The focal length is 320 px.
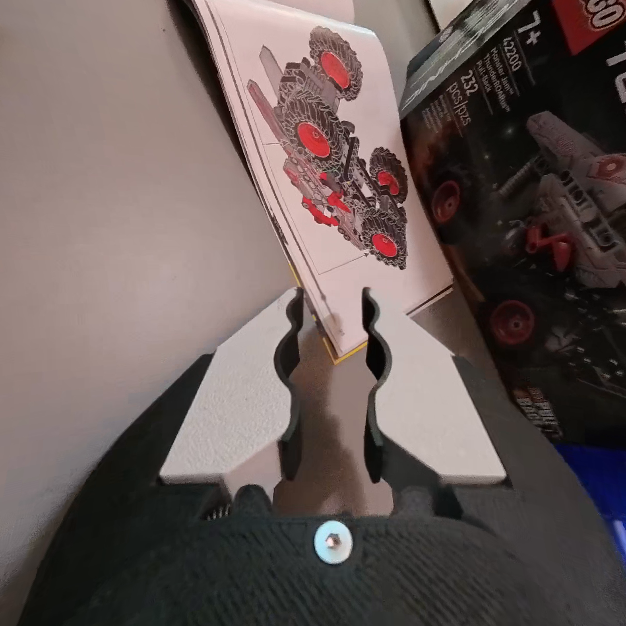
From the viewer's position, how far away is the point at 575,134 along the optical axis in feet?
0.524

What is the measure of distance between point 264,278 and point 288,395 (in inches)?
3.16

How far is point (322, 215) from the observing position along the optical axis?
177 millimetres

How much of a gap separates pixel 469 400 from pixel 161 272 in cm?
11.5

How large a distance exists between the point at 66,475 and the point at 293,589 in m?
0.089

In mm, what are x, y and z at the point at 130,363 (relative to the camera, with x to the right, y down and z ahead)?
(-62, 17, 114)

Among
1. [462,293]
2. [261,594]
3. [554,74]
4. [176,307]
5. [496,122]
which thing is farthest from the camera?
[462,293]

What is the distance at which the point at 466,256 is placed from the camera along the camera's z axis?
0.740ft

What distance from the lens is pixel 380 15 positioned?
0.261 metres

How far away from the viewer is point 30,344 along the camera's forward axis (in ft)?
0.335

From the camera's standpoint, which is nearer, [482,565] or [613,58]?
[482,565]

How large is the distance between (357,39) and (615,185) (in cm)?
17.2

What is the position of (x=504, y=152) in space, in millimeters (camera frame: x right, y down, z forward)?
(115, -96, 186)

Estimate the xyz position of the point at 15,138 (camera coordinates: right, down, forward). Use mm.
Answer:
(-96, -57, 112)

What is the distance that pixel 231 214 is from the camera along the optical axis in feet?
0.487

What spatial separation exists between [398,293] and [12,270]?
0.174 meters

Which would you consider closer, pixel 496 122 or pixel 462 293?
pixel 496 122

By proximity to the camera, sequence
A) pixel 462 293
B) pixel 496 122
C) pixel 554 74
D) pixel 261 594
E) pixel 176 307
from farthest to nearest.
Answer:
pixel 462 293 > pixel 496 122 > pixel 554 74 > pixel 176 307 > pixel 261 594

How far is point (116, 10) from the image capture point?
14.1 cm

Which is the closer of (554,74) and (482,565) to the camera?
(482,565)

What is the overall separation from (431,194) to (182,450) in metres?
0.228

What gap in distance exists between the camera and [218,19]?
0.496ft

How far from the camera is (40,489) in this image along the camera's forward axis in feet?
0.313
